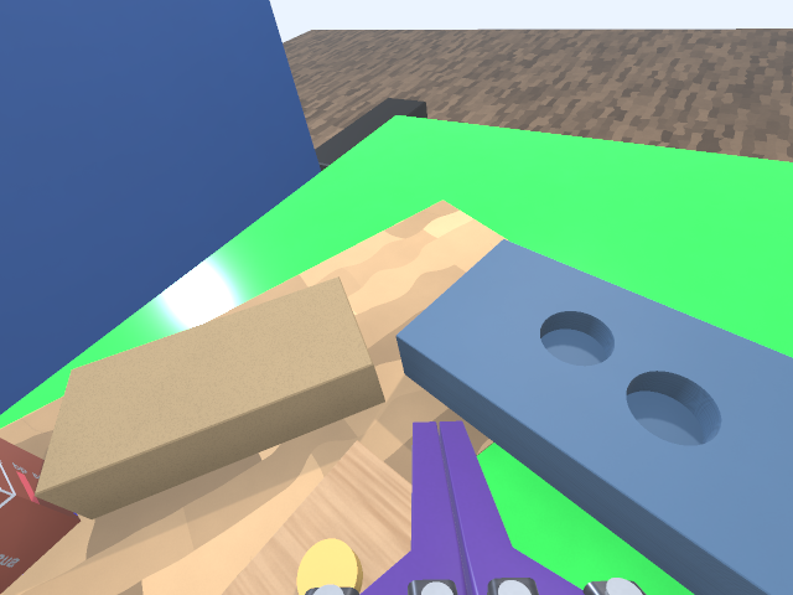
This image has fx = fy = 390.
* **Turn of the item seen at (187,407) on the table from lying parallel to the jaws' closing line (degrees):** 19
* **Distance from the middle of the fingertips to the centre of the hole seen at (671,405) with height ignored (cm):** 12
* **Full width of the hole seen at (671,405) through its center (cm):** 4
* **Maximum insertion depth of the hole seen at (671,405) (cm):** 2
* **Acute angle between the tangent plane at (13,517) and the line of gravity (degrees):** 0
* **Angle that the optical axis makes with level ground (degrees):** 45
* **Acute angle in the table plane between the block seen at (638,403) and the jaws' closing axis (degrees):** 46
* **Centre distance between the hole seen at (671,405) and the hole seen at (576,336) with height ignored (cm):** 5
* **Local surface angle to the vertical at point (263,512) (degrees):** 90
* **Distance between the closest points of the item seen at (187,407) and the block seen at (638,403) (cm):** 2
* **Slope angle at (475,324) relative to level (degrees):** 0
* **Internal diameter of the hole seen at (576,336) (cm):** 4
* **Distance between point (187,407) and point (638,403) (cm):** 24
